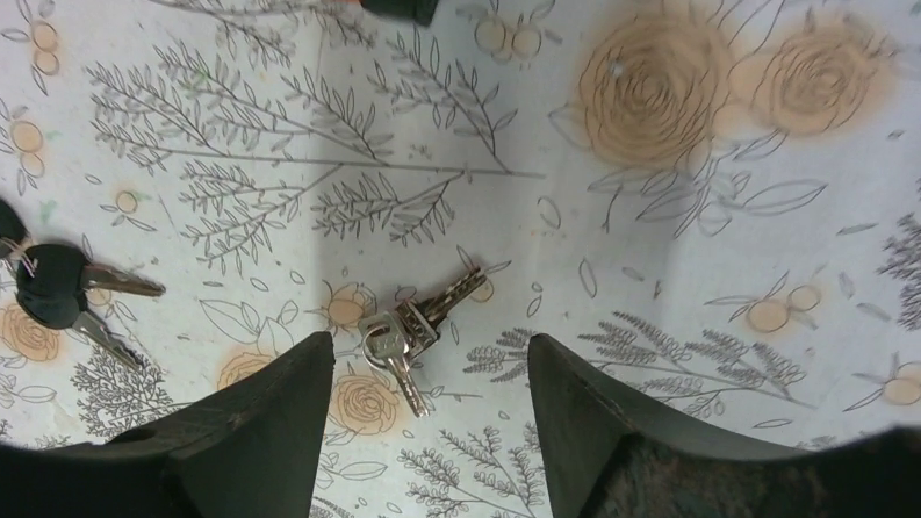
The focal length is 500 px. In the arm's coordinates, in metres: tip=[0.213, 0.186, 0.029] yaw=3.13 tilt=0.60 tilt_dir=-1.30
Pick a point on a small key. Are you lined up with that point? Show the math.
Small key: pixel (64, 313)
Going straight down, the gripper lands at: (444, 317)
Offset right in the image: about -0.150 m
Offset up in the image: about -0.006 m
Image right, in the arm's axes = (cos(yaw), sin(yaw)) = (cos(3.13), sin(3.13)) = (-1.000, 0.012)
Image up, in the arm's axes = (-sin(yaw), cos(yaw)) = (-0.012, -1.000)
Move = offset right * image right + offset up * image up = -0.150 * (-1.000, 0.012) + (-0.006) * (-0.012, -1.000) = (0.150, 0.004) m
Goal = tip + move = (0.213, 0.186) + (0.150, 0.004) = (0.363, 0.190) m
Distance to move = sqrt(0.150^2 + 0.004^2) = 0.150 m
Lined up (within 0.02 m)? 0.150 >= 0.02, so no
